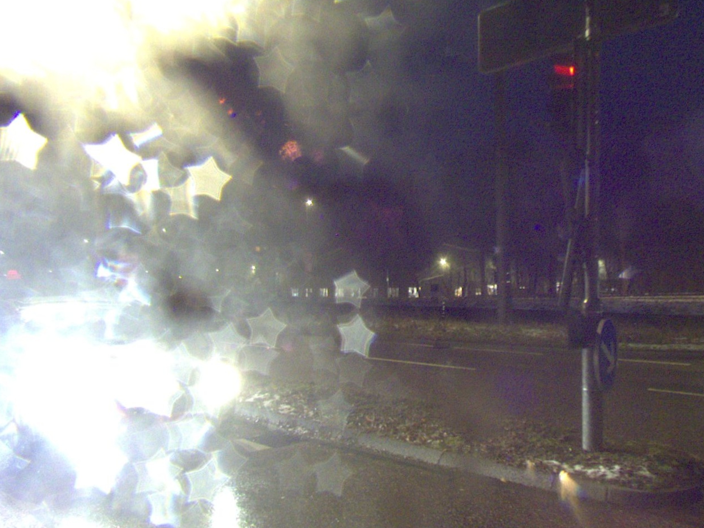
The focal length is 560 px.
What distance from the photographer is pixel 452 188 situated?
65.2 meters

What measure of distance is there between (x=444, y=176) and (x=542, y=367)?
5755cm

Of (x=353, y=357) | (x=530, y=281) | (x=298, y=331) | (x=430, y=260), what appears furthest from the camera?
(x=430, y=260)

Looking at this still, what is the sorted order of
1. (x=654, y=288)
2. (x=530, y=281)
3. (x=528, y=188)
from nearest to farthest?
1. (x=654, y=288)
2. (x=528, y=188)
3. (x=530, y=281)

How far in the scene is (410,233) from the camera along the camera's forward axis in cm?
6702

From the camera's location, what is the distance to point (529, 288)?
184ft

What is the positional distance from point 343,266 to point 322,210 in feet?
27.0

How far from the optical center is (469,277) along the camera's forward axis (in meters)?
54.5

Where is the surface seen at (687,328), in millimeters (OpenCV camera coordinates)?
(8177, 1526, 13195)

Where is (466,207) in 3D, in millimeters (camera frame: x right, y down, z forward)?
(13318, -6349, 64502)

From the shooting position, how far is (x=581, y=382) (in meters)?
8.80

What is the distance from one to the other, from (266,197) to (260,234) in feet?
16.3

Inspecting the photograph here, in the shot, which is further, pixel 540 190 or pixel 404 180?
pixel 404 180

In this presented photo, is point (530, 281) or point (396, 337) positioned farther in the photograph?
point (530, 281)

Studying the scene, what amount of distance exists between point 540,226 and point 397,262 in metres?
17.5

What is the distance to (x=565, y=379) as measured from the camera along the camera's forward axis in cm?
895

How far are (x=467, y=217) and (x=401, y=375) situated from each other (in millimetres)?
45824

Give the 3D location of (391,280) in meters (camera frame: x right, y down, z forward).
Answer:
(4.59, 1.85, 64.72)

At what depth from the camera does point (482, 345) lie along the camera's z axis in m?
14.0

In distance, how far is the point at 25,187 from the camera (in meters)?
54.6

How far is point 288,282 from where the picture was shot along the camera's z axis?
237 feet

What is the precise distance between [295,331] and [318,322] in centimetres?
224

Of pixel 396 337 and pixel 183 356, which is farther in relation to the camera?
pixel 396 337
